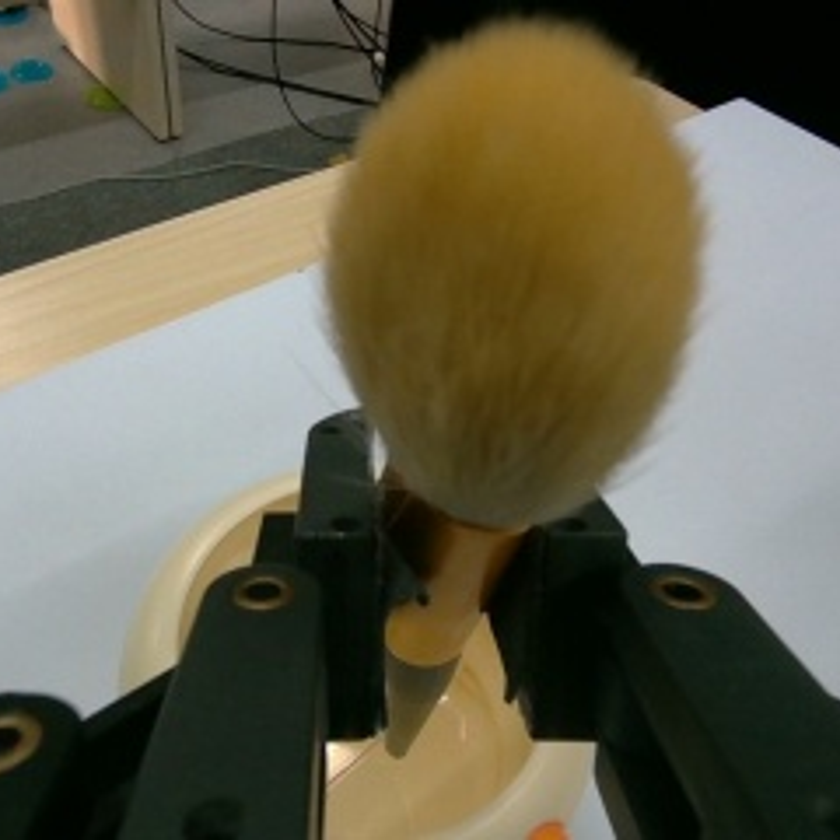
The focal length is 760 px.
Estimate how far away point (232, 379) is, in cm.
33.5
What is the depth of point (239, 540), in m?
0.18
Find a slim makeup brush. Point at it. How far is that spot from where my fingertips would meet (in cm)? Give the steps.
Where the fingertips would meet: pixel (428, 470), depth ≈ 11.4 cm
Slim makeup brush: pixel (509, 264), depth ≈ 5.7 cm
Ahead = object depth - fingertip depth = 5.7 - 11.4 = -5.7 cm
Right of the fingertips ≈ 0.1 cm
Down from the fingertips ≈ -1.9 cm
Total distance = √(ahead² + right² + down²) = √((-5.7)² + 0.1² + (-1.9)²) = 6.0 cm
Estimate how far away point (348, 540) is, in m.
0.08
